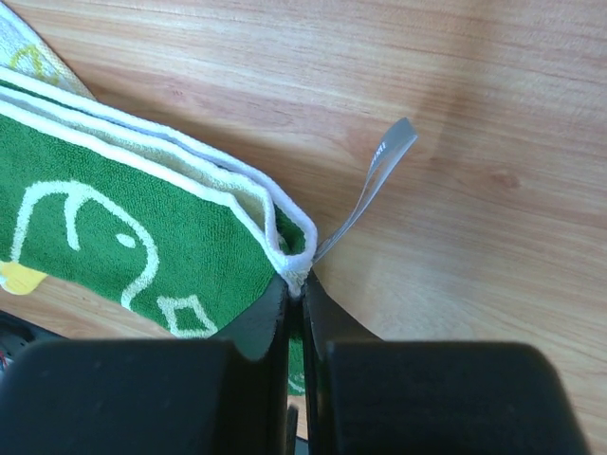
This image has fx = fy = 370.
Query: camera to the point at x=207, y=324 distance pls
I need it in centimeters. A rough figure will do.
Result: 22 cm
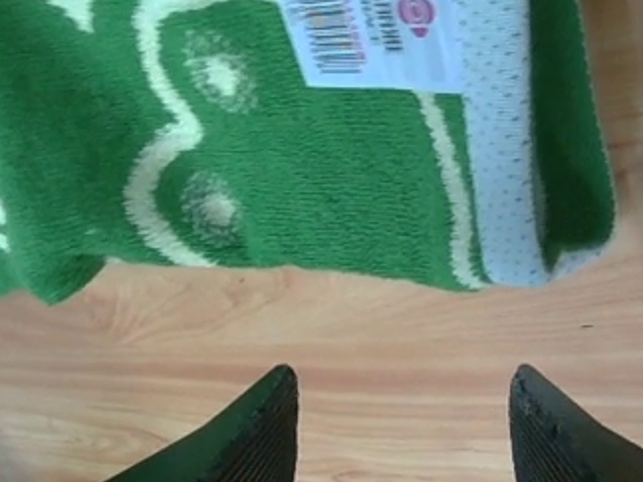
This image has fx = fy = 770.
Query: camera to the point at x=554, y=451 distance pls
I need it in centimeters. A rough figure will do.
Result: 10 cm
